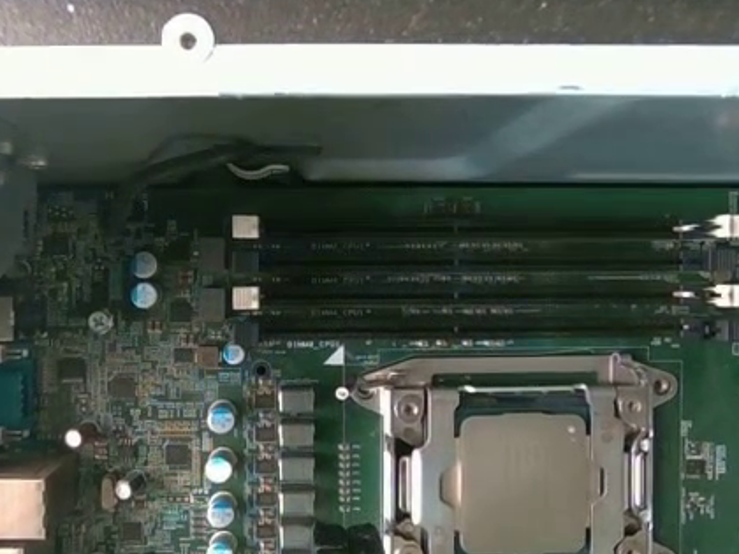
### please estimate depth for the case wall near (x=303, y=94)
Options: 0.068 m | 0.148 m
0.068 m

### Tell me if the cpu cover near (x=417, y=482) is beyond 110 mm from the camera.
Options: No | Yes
Yes

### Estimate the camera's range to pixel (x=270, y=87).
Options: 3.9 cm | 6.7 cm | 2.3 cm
6.7 cm

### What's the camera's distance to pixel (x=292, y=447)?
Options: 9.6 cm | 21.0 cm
21.0 cm

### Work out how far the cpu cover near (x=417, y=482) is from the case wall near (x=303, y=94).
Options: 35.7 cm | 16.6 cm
16.6 cm

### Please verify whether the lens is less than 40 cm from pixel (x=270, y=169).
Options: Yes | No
Yes

